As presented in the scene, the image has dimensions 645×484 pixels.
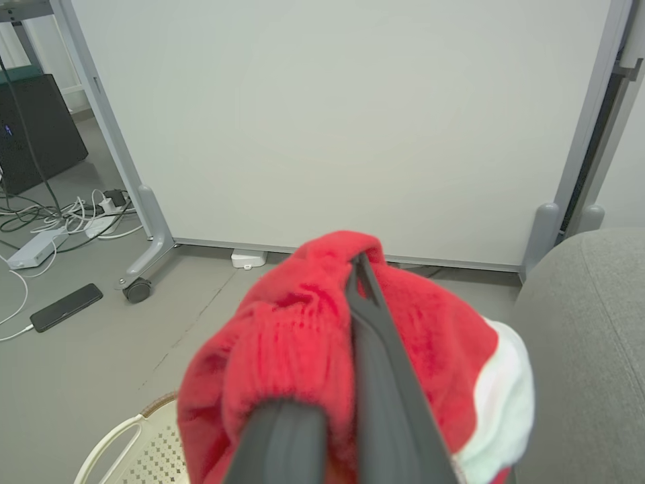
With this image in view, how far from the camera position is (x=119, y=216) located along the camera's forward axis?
1238 mm

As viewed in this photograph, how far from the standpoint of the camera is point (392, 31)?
52.1 cm

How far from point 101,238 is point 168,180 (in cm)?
50.9

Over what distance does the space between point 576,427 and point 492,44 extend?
53.0 centimetres

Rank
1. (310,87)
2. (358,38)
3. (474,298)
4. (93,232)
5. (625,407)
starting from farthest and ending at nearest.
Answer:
1. (93,232)
2. (474,298)
3. (310,87)
4. (358,38)
5. (625,407)

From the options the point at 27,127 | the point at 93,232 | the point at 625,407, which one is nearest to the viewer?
the point at 625,407

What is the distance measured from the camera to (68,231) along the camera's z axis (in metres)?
1.21

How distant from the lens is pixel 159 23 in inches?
24.48

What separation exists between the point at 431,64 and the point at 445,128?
0.11 meters

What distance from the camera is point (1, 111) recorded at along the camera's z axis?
139.2cm

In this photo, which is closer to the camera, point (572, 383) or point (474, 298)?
point (572, 383)

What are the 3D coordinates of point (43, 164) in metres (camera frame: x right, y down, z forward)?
(-1.411, -0.393, 1.695)

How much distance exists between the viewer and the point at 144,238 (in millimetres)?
1132

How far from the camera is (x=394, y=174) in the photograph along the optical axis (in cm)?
66.5

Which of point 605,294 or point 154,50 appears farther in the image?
point 154,50

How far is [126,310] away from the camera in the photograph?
84.5cm

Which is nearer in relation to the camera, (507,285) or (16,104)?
(507,285)

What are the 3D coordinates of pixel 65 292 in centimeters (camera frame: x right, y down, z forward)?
(-71.1, 13.8, 93.4)

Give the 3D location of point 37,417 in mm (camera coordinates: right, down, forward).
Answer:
(-540, 334, 630)

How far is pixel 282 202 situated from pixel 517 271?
22.41 inches

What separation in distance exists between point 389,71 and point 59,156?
6.446 ft

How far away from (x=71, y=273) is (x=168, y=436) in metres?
0.77

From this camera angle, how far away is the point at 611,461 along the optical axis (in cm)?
20.5
